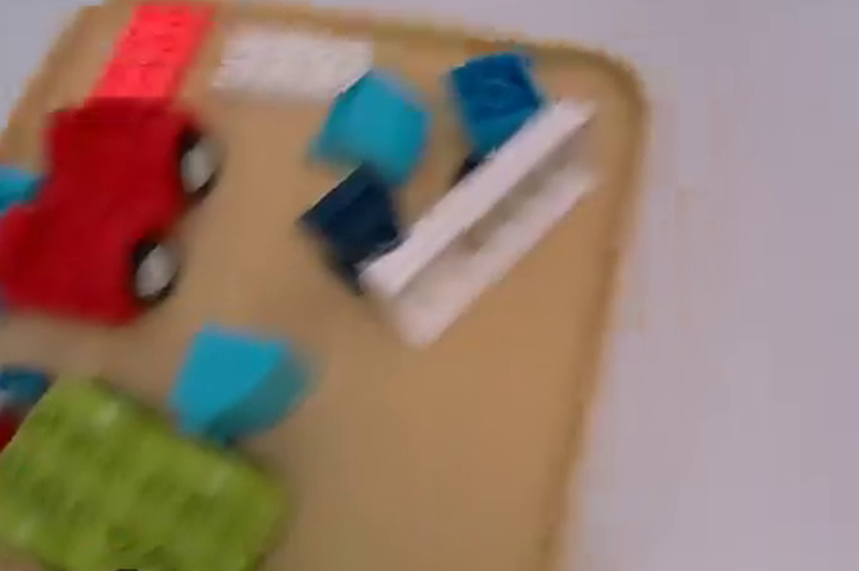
After img = np.flipud(img), which side of the dark blue block at (351, 225) is the red car on, left or right? Answer: Left.
After a horizontal flip of the image, would the red car sit on the right side of the dark blue block at (351, 225)? Answer: Yes.
If this photo were flipped upside down, would the dark blue block at (351, 225) appear below the green block at (122, 492)? Answer: Yes.
